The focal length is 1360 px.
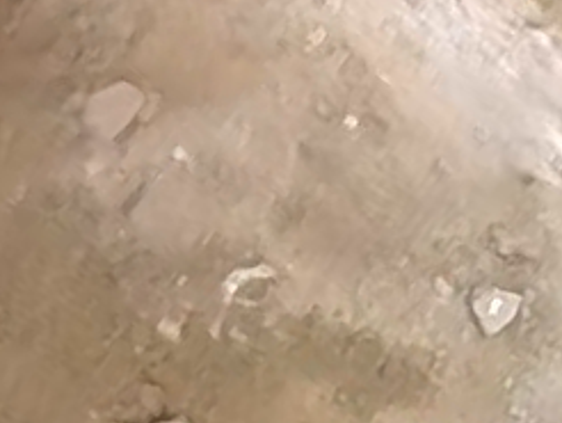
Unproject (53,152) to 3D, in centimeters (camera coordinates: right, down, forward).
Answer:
(-13.6, -3.6, 82.1)

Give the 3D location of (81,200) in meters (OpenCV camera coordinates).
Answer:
(-0.119, -0.007, 0.818)

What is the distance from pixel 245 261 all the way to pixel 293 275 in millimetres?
30

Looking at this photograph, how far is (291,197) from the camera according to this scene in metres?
0.807

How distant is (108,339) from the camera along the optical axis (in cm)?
81.6

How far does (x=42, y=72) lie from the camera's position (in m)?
0.829

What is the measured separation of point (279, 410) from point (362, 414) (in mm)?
48

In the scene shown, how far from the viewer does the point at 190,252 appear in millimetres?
807

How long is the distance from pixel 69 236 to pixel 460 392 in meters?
0.249

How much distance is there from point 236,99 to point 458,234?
0.532 feet

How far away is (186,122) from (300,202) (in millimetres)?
87

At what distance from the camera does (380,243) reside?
0.792 metres

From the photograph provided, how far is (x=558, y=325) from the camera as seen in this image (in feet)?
2.623

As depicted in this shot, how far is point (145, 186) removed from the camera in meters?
0.819

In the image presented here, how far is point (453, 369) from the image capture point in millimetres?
789

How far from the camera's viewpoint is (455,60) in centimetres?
85.0

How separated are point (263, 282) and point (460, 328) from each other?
0.384 feet

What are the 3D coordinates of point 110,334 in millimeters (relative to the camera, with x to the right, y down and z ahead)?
(-101, 73, 819)
